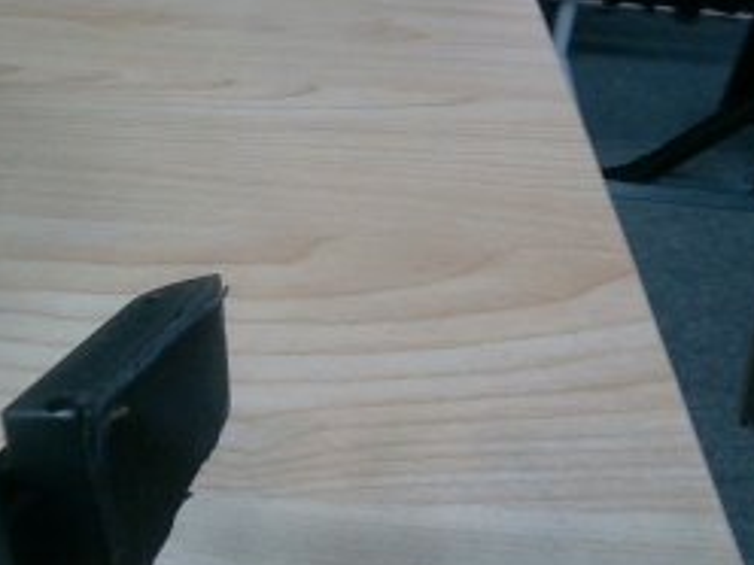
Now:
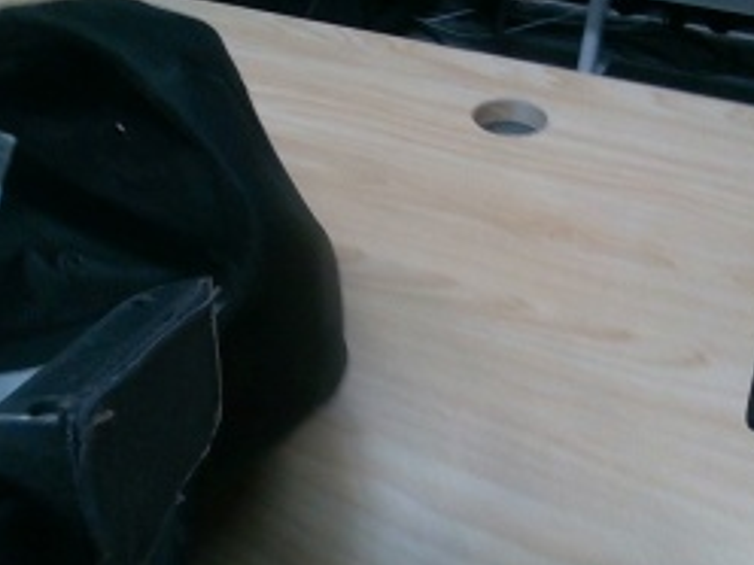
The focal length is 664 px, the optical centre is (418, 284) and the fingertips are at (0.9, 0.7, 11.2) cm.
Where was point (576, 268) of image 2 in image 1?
[173, 42]
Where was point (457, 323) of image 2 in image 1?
[20, 99]
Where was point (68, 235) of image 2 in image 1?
out of view
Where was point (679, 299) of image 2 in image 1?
[289, 51]
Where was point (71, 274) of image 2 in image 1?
out of view
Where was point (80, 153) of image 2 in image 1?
out of view
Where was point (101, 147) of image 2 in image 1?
out of view
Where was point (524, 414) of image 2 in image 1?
[103, 156]
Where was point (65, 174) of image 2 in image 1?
out of view
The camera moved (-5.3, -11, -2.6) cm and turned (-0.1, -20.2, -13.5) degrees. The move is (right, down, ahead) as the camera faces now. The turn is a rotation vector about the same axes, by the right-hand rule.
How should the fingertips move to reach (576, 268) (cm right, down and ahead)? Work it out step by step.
Match in image 1: (173, 42)
Lens distortion: small
Corrected for the turn = (173, 42) rotated by (0.1, 20.2, 13.5) degrees = (474, 31)
Shift in y = 31 − 268 = -237 px
Pixels from centre = 31 − 284 = -253 px
Depth = (focal length × move down − pixels from centre × move ahead) / shift = (664 × (-11) − (-253) × (-2.6)) / (-237) = (-7304 − 657.8) / (-237) = -7961.8 / (-237) = 33.6 cm
Right of the camera = (x − centre x) × depth / focal length = (576 − 418) × 33.6 / 664 = 8.0 cm
Down from the camera = (y − centre y) × depth / focal length = (268 − 284) × 33.6 / 664 = -0.8 cm
From the fingertips = (right, down, depth) − fingertips = (8.0, -0.8, 33.6) − (0.9, 0.7, 11.2) = (7.1, -1.5, 22.4) cm
Between the fingers? no
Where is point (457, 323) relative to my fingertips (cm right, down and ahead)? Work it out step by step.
Match in image 1: (20, 99)
Lens distortion: small
Corrected for the turn = (20, 99) rotated by (0.1, 20.2, 13.5) degrees = (336, 68)
Shift in y = 68 − 323 = -255 px
Pixels from centre = 68 − 284 = -216 px
Depth = (focal length × move down − pixels from centre × move ahead) / shift = (664 × (-11) − (-216) × (-2.6)) / (-255) = (-7304 − 561.6) / (-255) = -7865.6 / (-255) = 30.8 cm
Right of the camera = (x − centre x) × depth / focal length = (457 − 418) × 30.8 / 664 = 1.8 cm
Down from the camera = (y − centre y) × depth / focal length = (323 − 284) × 30.8 / 664 = 1.8 cm
From the fingertips = (right, down, depth) − fingertips = (1.8, 1.8, 30.8) − (0.9, 0.7, 11.2) = (0.9, 1.1, 19.6) cm
Between the fingers? no
